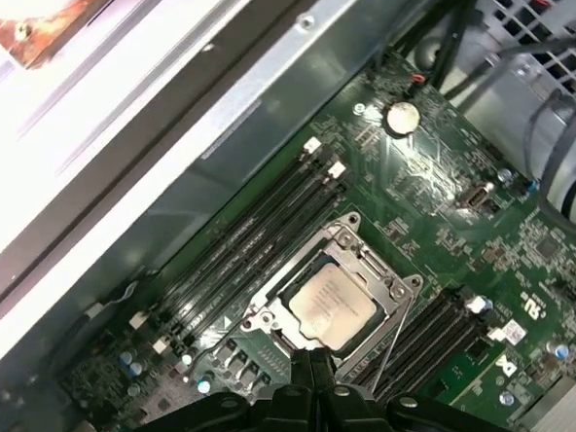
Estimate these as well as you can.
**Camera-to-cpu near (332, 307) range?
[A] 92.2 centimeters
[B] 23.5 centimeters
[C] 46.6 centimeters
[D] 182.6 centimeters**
B

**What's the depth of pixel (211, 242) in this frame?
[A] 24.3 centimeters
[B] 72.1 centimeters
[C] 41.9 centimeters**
A

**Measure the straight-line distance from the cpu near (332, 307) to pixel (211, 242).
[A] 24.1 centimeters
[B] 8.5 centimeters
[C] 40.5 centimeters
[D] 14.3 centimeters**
B

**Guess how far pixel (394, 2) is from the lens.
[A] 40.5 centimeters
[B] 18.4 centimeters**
B

